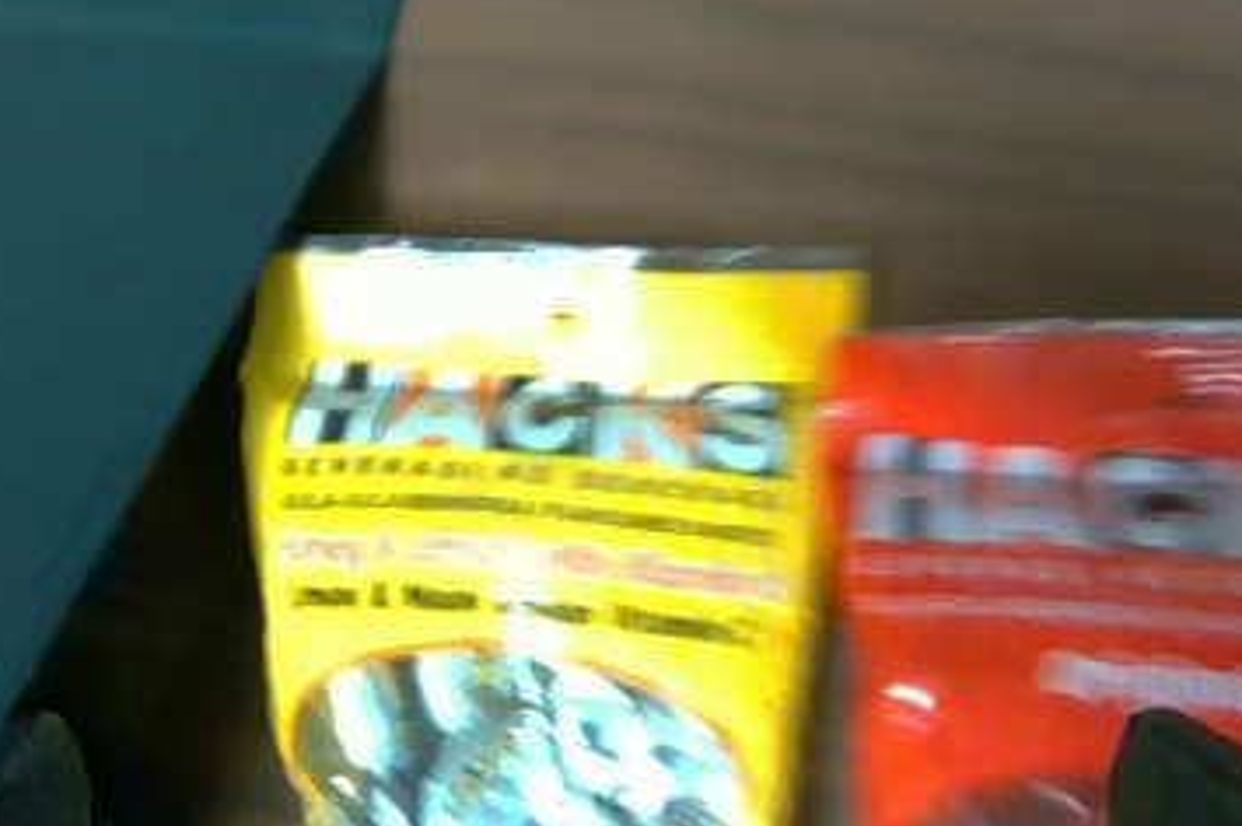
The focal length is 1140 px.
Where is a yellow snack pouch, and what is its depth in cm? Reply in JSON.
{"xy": [533, 463], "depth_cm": 19.9}
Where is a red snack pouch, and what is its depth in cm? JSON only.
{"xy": [1215, 519], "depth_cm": 17.8}
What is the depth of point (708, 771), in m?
0.184
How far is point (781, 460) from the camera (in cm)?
19.8
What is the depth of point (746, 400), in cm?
20.1
